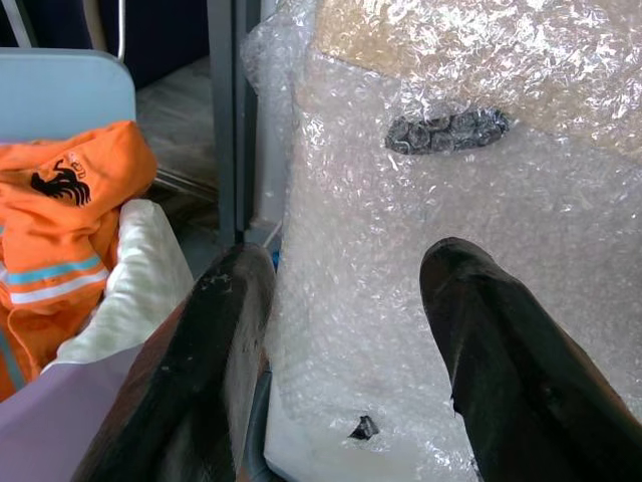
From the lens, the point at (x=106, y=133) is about 0.346 m away.
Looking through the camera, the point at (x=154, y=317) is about 0.299 m away.
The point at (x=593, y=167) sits 0.174 m from the camera.
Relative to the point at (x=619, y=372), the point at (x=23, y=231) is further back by 0.084 m.
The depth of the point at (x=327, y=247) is 0.255 m.
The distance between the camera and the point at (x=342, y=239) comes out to 0.244 m.
